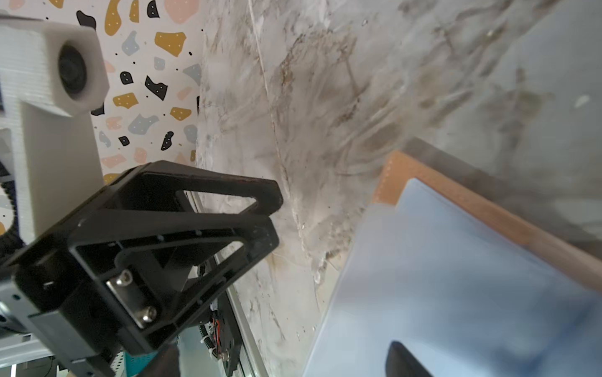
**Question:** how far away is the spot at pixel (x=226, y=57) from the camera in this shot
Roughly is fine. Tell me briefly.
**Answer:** Looks like 14 inches.

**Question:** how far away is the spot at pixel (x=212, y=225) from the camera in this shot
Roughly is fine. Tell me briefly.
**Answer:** Looks like 5 inches.

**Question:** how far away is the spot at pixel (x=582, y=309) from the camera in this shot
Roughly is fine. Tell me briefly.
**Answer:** Looks like 3 inches.

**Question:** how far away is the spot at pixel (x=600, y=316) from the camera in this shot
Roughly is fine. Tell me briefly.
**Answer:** Looks like 3 inches.

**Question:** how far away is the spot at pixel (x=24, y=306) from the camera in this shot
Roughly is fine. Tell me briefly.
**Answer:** Looks like 4 inches.

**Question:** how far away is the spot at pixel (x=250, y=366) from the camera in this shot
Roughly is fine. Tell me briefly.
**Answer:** Looks like 12 inches.

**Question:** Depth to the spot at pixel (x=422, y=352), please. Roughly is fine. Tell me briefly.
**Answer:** The camera is 5 inches from the spot at pixel (x=422, y=352).

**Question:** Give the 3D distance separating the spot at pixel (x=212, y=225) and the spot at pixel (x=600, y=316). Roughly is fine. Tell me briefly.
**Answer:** approx 5 inches

